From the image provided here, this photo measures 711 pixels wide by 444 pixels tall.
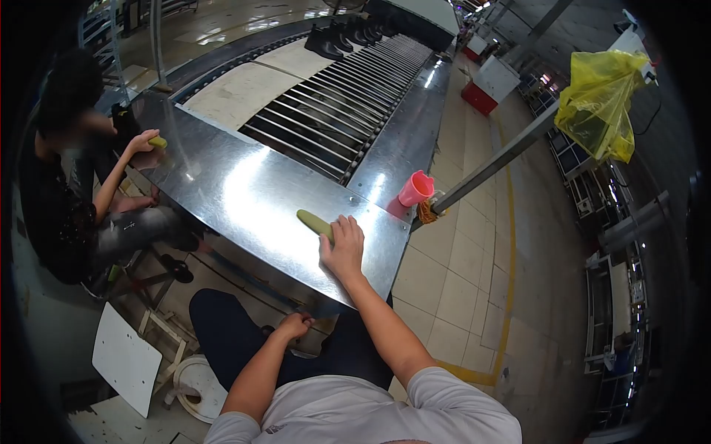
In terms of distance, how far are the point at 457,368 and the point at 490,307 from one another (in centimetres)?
64.8

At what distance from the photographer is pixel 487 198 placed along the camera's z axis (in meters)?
2.189

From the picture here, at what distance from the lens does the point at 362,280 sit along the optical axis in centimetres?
50.3

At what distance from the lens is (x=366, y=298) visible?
47.5cm

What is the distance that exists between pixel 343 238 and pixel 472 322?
1588mm

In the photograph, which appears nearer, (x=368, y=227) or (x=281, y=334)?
(x=281, y=334)

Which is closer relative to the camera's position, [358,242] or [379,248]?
[358,242]

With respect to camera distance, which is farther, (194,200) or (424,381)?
(194,200)

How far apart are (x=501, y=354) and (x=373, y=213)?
1.973 m

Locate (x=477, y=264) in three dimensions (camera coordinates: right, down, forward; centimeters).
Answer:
(103.3, 31.5, 177.5)

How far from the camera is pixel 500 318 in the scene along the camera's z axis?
1655 millimetres

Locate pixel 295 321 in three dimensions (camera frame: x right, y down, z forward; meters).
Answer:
(-0.170, 0.248, 0.554)

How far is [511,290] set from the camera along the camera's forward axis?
71.89 inches

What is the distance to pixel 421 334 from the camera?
1377 millimetres

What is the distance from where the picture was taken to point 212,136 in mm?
566

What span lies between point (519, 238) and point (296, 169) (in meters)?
2.574

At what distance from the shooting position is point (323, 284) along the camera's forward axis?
0.521m

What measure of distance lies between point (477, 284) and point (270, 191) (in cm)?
177.7

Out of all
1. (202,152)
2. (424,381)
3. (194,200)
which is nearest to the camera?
(424,381)

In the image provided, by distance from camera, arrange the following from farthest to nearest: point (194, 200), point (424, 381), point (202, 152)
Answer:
point (202, 152) → point (194, 200) → point (424, 381)

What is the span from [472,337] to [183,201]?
1.962 meters

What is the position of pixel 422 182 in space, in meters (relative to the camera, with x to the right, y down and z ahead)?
(0.188, -0.137, 0.643)

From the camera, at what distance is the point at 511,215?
228.6 cm
